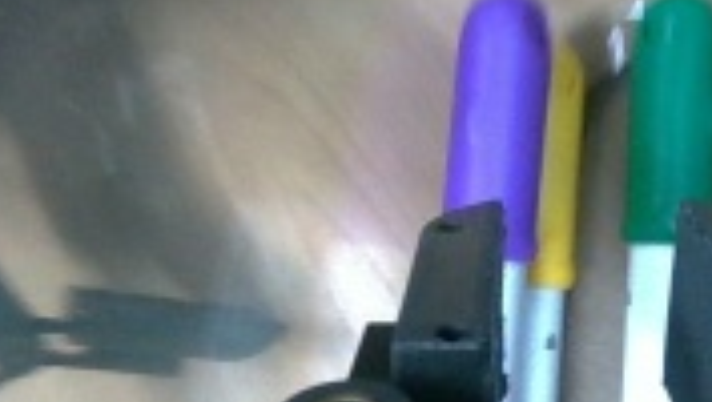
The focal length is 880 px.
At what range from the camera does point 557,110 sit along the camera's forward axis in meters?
0.160

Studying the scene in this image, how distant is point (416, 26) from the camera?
0.637 feet

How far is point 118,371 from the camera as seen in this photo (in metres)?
0.215

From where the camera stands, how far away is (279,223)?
0.203m

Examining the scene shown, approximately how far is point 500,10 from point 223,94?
0.285 ft

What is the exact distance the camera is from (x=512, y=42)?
14.4cm

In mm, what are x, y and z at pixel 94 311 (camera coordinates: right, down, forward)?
(-61, 27, 221)

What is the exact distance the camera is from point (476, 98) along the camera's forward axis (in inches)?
5.76

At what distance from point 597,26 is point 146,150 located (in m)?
0.111

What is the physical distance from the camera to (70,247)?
0.226 m

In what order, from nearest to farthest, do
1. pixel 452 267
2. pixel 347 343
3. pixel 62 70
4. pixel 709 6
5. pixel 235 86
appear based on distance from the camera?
pixel 452 267
pixel 709 6
pixel 347 343
pixel 235 86
pixel 62 70

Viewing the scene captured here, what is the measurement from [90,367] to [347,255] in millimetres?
71

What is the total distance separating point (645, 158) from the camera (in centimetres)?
15.4

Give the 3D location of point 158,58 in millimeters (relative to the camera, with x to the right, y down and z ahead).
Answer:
(-46, -34, 223)

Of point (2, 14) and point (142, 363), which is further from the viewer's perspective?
point (2, 14)

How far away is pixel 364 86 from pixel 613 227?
65 mm

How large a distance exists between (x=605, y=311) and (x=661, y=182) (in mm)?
30

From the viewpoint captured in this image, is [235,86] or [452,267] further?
[235,86]

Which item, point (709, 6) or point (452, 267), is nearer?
point (452, 267)

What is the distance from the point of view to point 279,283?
201 mm

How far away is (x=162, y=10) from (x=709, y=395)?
0.575ft

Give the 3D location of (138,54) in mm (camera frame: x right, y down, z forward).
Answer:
(-51, -35, 225)

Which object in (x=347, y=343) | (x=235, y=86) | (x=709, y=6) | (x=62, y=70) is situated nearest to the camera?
(x=709, y=6)
